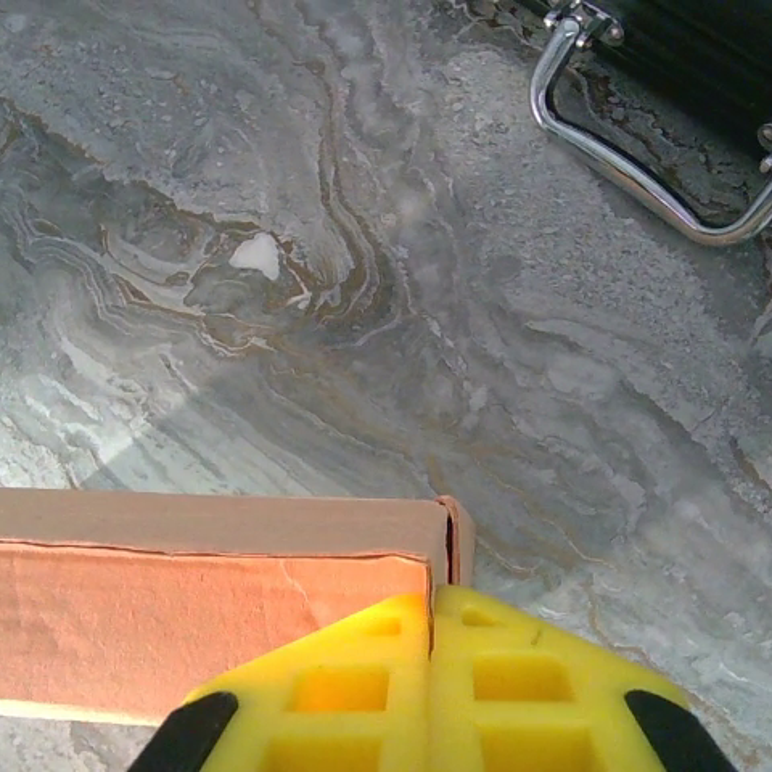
From the fingertips, how far forward (along the gripper axis) is the metal handle seen at column 648, row 192?
Answer:
about 17.0 cm
Side of the box seen at column 148, row 620 with respect to the end effector: left or right?
Answer:
left
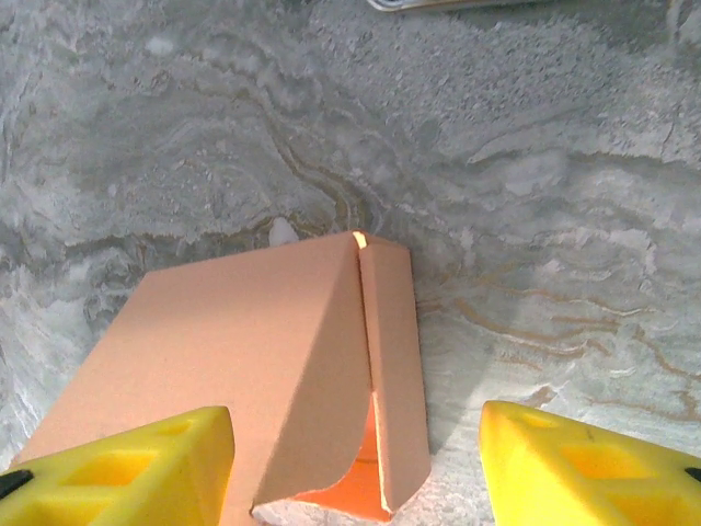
From the fingertips, how far forward (along the gripper axis) is the box seen at column 252, row 351?
Answer:
about 5.6 cm
Side of the box seen at column 252, row 351 with respect to the end effector: left or right?
Answer:
left
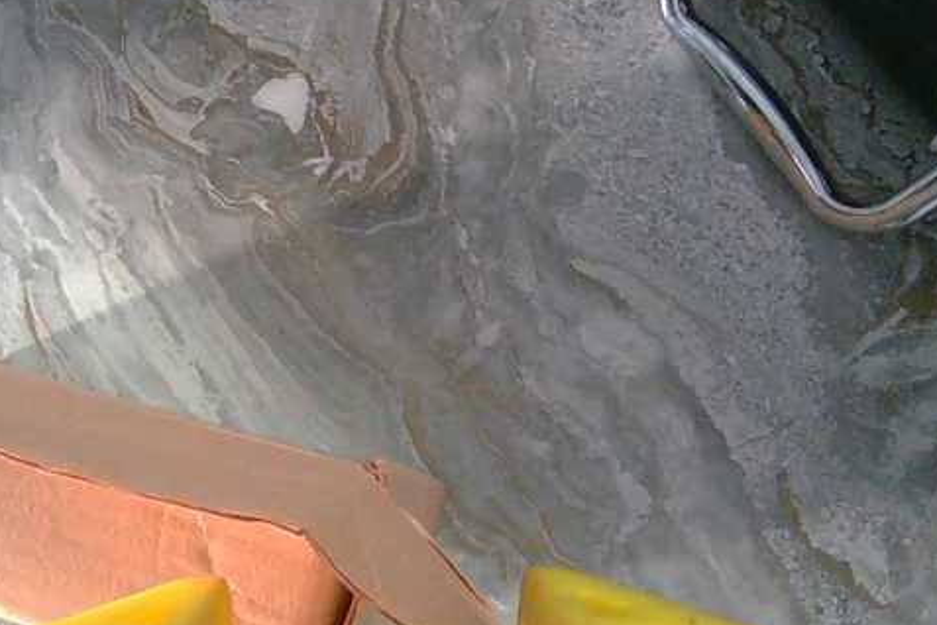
From the fingertips, how far forward (along the gripper axis) is the box seen at column 32, row 515?
Answer:
about 3.5 cm
Side of the box seen at column 32, row 515 with respect to the end effector: left or right?
Answer:
left
